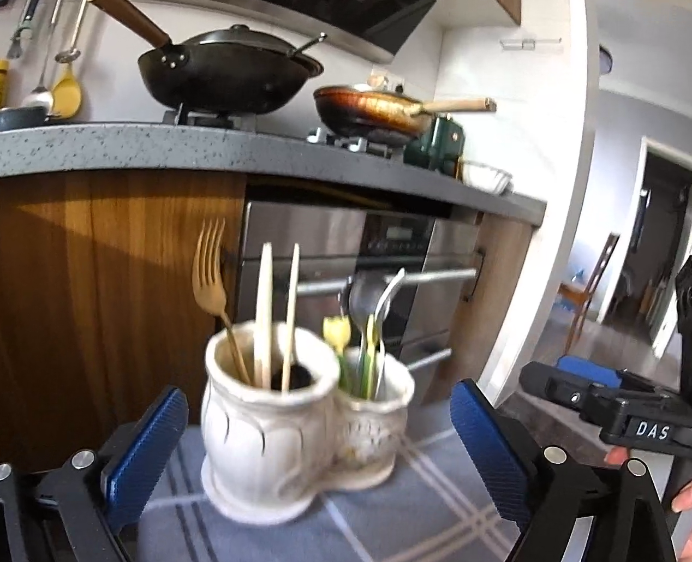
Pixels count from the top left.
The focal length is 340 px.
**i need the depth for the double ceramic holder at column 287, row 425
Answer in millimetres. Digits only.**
180

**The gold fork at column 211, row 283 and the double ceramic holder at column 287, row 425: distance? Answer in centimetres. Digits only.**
10.5

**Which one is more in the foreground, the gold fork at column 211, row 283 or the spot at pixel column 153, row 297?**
gold fork at column 211, row 283

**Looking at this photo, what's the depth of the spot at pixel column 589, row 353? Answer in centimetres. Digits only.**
200.0

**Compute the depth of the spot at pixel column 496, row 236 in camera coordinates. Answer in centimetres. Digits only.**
86.0

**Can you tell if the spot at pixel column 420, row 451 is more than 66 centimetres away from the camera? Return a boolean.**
false

